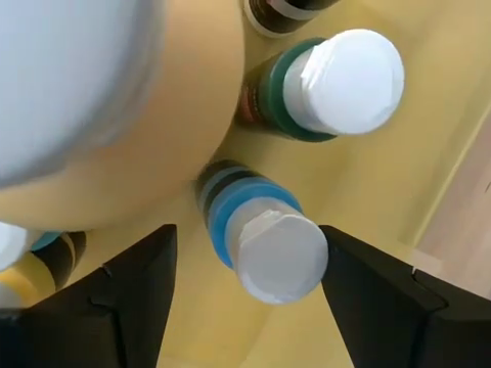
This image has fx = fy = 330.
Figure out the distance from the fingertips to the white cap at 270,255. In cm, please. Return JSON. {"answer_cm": 2.3}
